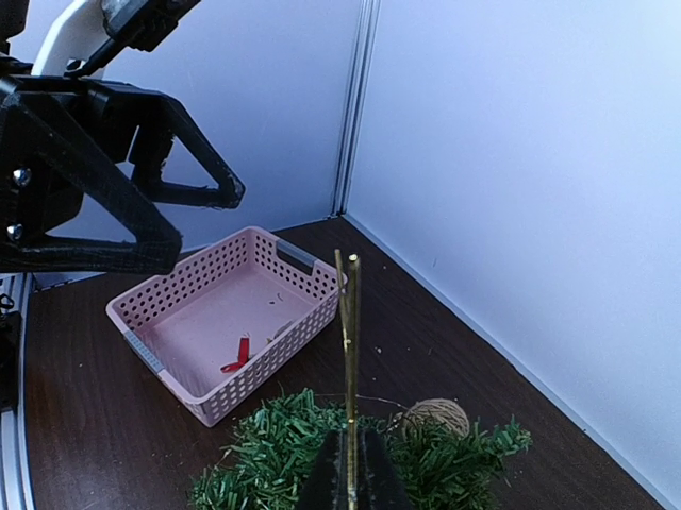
How much distance separates the camera from the spot at pixel (306,325) in centimetres?

48.5

The spot at pixel (227,435) is how far from the camera in centimetres?

38.3

If I'm looking through this camera, how far away is the spot at pixel (567,330) in centimetres?

48.0

Camera distance of the spot at pixel (94,55) in centimetres?

12.2

The spot at pixel (94,55) from the spot at pixel (597,203), distance in centimetres?

54.3

Depth check: which is nearer the camera, the spot at pixel (461,468) or the spot at pixel (445,116)?

spot at pixel (461,468)

